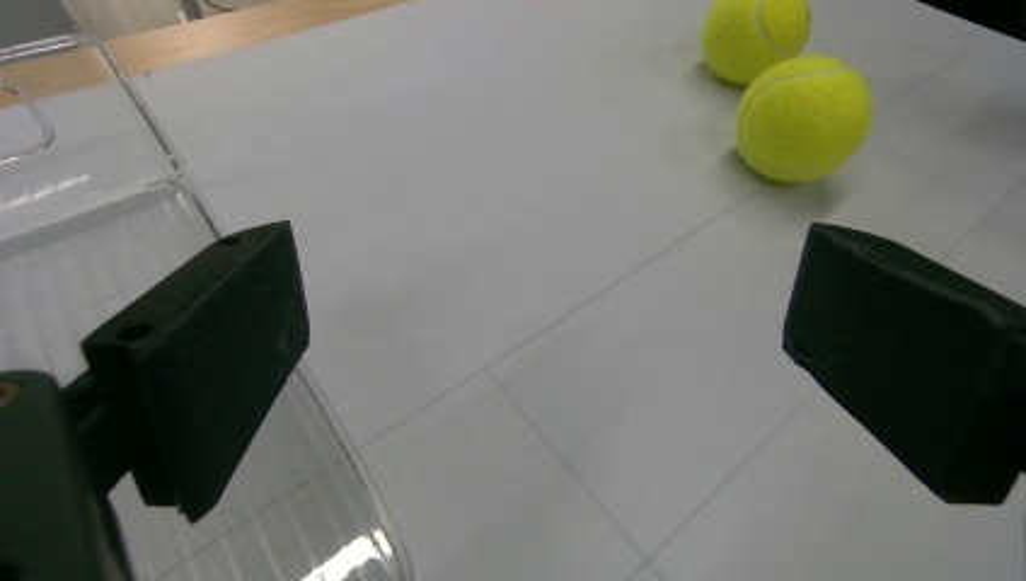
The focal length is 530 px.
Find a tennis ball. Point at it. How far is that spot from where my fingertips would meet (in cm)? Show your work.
Where the fingertips would meet: at (535, 267), depth: about 10.8 cm
Tennis ball: at (807, 102), depth: about 26.0 cm
Forward = object depth - fingertip depth = 26.0 - 10.8 = 15.2 cm
Right of the fingertips: about 14.2 cm
Down from the fingertips: about -8.9 cm
Distance = sqrt(forward^2 + right^2 + down^2) = sqrt(15.2^2 + 14.2^2 + (-8.9)^2) = 22.6 cm
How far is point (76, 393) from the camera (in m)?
0.060
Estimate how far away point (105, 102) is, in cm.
31.0
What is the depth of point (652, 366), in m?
0.223
